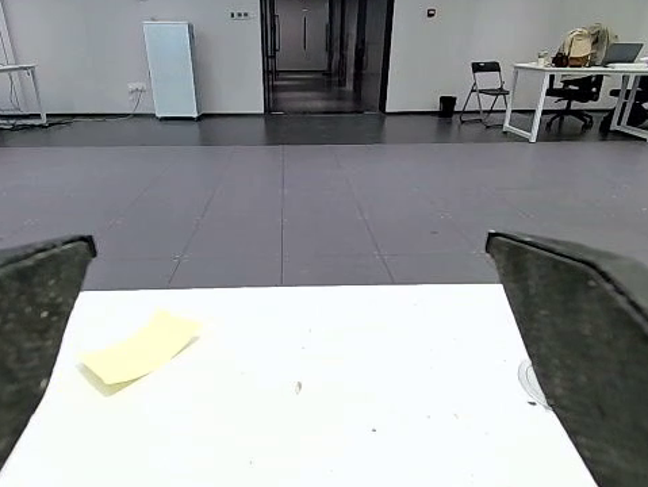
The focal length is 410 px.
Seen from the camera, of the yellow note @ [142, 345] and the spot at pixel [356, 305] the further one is the spot at pixel [356, 305].
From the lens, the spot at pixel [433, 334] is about 36.7 cm away.
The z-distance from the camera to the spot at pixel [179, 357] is 33.2 cm.
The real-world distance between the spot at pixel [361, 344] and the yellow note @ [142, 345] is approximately 18.3 cm.
